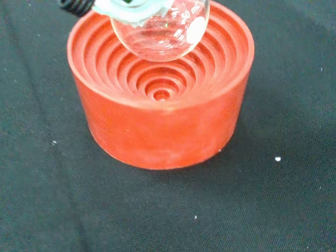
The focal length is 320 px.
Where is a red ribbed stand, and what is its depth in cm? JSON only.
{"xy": [163, 104], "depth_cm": 13.7}
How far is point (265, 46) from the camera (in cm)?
24.0
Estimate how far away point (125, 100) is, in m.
0.138
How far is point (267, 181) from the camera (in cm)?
16.8
